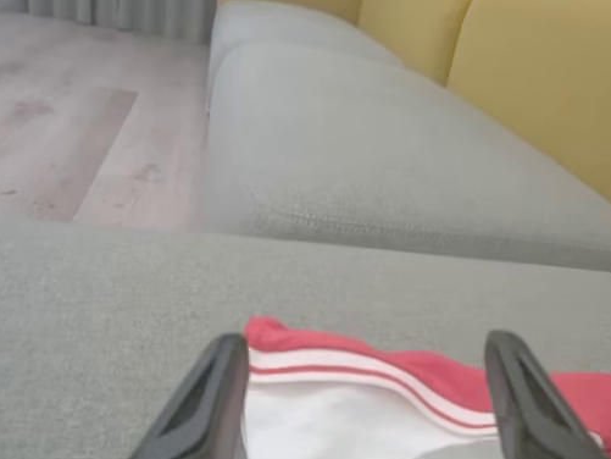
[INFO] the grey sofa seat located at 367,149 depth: 760 millimetres.
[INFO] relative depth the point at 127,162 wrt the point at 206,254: 1224 millimetres.
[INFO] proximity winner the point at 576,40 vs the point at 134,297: The point at 134,297.
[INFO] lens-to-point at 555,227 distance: 675 millimetres.
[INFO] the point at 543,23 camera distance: 1193 millimetres.
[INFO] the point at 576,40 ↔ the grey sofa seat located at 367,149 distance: 564 millimetres.
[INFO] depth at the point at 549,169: 882 millimetres.
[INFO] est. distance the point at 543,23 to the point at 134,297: 1120 millimetres.
